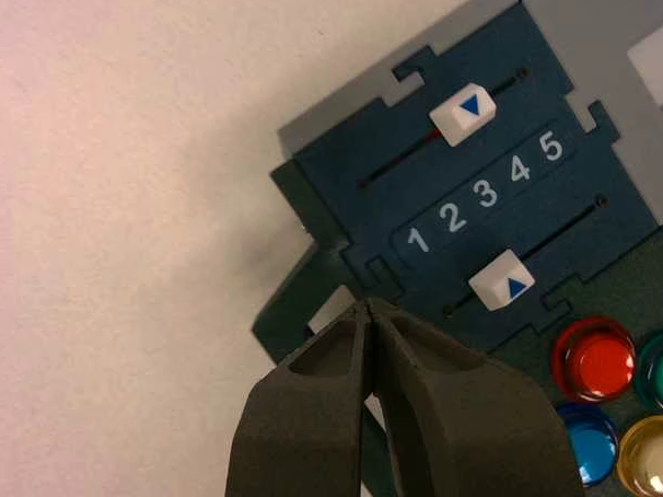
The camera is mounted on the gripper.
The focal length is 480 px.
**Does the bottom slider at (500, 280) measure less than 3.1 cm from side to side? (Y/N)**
Y

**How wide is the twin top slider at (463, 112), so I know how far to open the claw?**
I'd say 1.9 cm.

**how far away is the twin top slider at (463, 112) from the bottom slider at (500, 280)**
Just about 5.7 cm.

